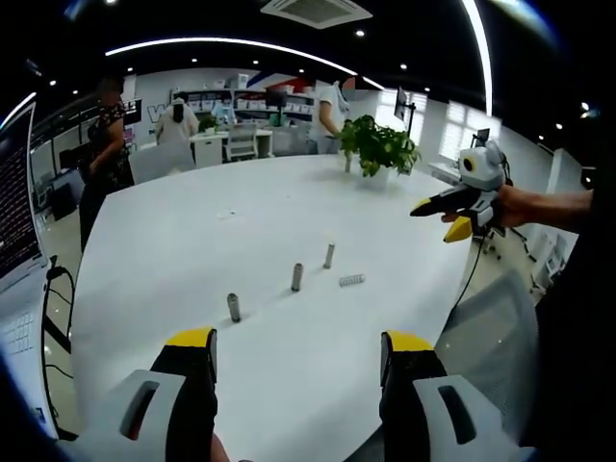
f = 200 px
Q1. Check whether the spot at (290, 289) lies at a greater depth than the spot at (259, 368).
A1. yes

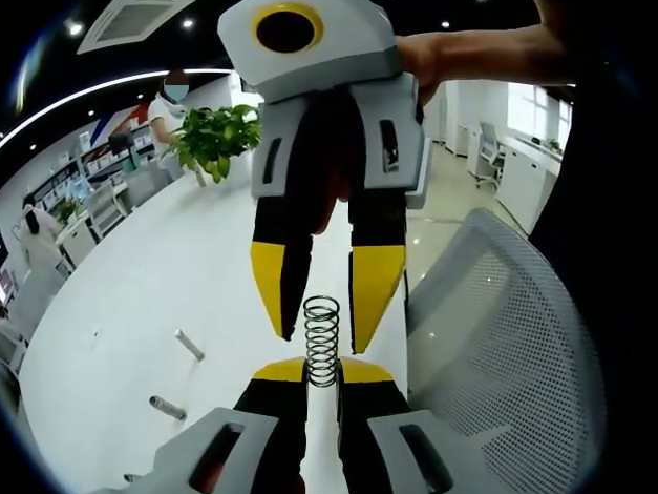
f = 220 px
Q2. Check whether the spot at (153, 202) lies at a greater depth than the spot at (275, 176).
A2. yes

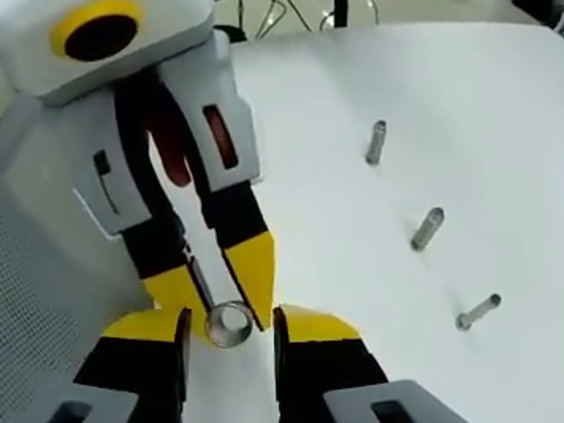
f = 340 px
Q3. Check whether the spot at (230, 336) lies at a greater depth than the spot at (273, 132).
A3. no

